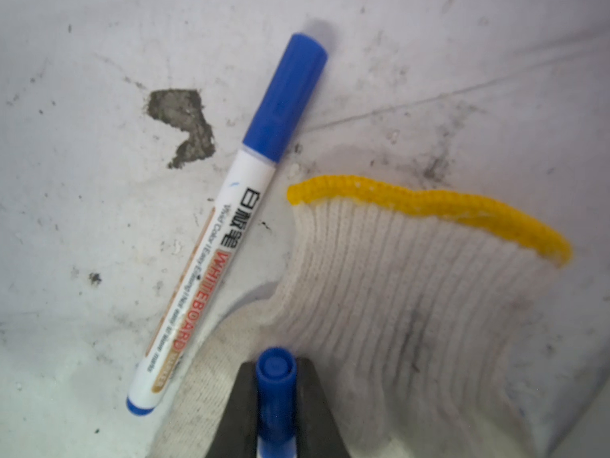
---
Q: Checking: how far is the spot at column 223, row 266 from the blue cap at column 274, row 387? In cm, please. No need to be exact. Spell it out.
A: Four centimetres.
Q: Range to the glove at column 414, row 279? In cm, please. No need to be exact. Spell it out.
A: Eight centimetres.
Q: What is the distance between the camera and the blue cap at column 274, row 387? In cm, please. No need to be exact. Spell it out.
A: Eight centimetres.
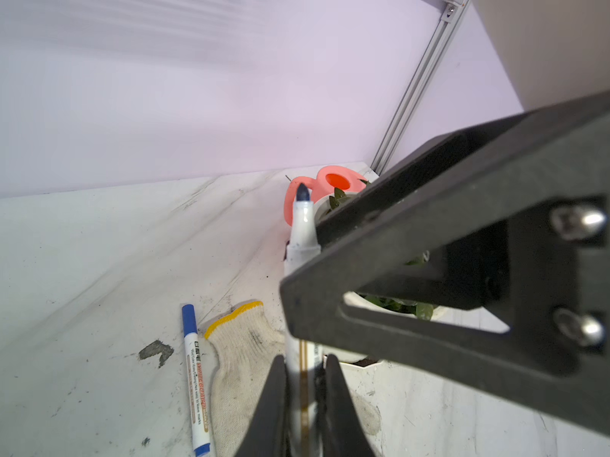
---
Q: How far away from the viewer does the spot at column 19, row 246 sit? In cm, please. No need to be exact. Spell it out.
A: Thirty-one centimetres.
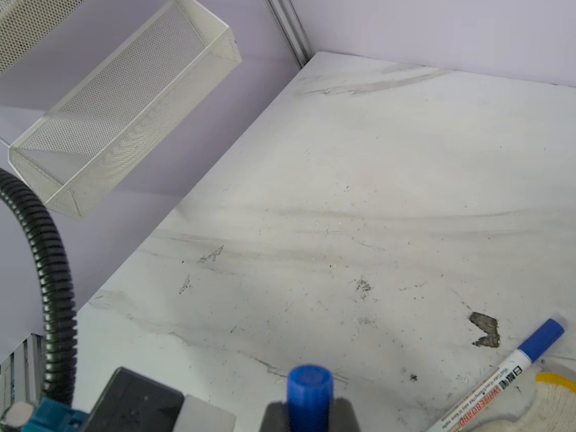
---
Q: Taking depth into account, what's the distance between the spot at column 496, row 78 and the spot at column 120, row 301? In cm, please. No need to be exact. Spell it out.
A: Sixty-three centimetres.
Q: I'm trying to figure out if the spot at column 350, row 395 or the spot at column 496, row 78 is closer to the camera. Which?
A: The spot at column 350, row 395.
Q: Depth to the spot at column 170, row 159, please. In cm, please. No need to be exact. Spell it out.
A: Sixty-seven centimetres.
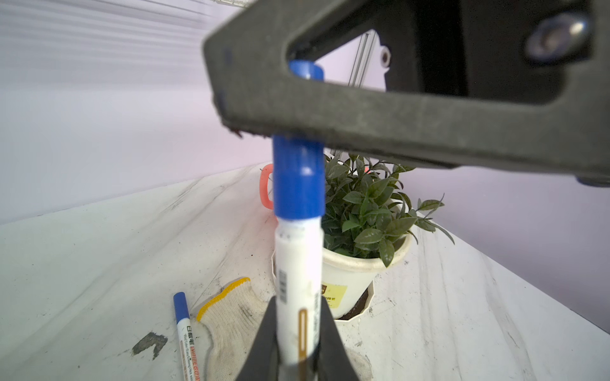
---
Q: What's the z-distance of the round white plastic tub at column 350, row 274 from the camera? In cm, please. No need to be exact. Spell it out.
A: Twenty-two centimetres.
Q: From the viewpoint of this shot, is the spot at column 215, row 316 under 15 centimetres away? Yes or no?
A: No.
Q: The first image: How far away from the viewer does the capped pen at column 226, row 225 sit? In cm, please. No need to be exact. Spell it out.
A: Nine centimetres.
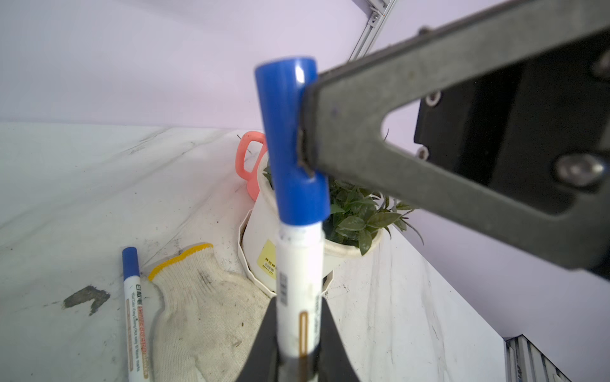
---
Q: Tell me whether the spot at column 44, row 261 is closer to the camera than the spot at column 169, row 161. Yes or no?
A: Yes.
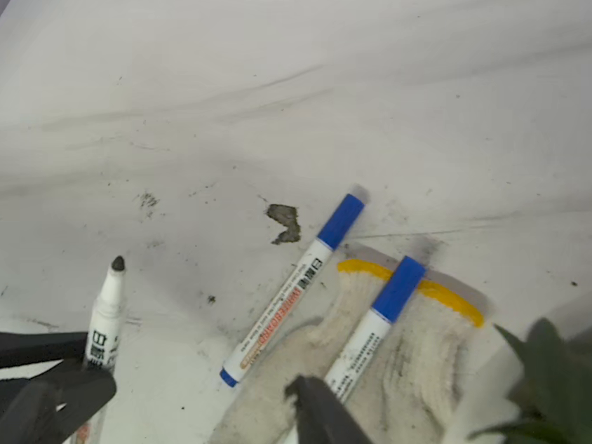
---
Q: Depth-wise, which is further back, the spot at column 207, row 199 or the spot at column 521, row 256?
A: The spot at column 207, row 199.
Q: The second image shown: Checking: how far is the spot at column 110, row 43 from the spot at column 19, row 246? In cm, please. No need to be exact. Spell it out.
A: Twenty-five centimetres.
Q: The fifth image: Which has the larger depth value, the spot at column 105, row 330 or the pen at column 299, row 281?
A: The spot at column 105, row 330.
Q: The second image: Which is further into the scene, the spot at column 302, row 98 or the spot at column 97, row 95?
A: The spot at column 302, row 98.
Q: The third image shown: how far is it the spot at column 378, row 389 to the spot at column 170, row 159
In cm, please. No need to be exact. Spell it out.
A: Fifty-three centimetres.
